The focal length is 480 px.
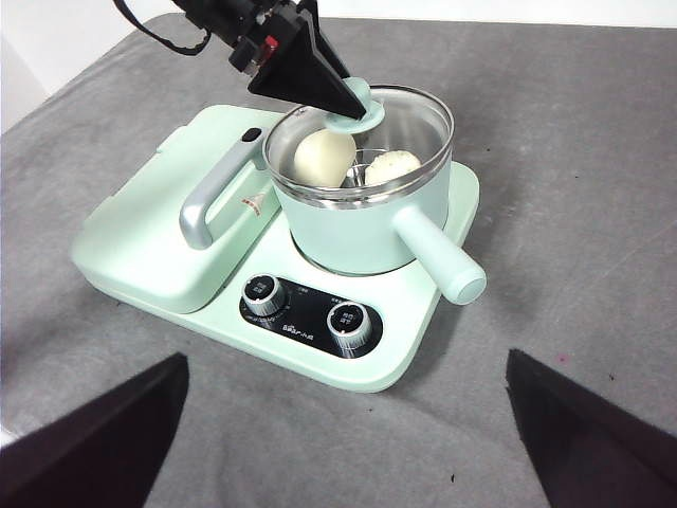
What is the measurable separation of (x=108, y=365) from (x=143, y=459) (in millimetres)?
432

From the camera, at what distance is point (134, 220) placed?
1.550 ft

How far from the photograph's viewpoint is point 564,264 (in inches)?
17.74

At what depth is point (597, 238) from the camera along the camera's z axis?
18.16 inches

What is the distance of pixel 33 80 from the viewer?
1447mm

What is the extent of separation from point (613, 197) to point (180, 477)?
1.584ft

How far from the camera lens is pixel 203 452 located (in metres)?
0.404

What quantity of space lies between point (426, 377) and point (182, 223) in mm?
249

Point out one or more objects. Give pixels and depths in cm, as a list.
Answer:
- table (592, 159): 52.6 cm
- small steamer (360, 229): 36.9 cm

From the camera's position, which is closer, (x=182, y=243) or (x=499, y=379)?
(x=499, y=379)

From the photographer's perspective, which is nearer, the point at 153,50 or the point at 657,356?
the point at 657,356

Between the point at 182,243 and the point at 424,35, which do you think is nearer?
the point at 182,243

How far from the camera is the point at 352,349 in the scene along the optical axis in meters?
0.371

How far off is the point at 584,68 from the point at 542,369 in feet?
2.105

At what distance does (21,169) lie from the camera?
2.435 feet

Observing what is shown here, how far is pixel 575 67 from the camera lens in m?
0.633

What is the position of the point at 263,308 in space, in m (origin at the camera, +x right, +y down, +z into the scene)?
(-0.070, 0.047, 0.400)

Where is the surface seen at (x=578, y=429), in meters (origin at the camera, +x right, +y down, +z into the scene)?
(0.043, 0.033, 0.090)
